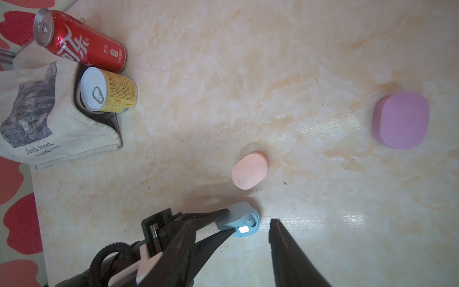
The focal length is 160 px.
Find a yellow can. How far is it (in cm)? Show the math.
Pixel: (109, 92)
Edges: (103, 111), (114, 73)
Size in pixels = √((114 − 103)² + (111 − 73)²) = 40 px
Physical size ≈ 7.1 cm
Distance = focal length × physical size ÷ size in pixels = 160 × 7.1 ÷ 40 = 28.4 cm
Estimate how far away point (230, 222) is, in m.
0.207
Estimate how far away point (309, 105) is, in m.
0.230
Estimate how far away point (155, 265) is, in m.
0.064
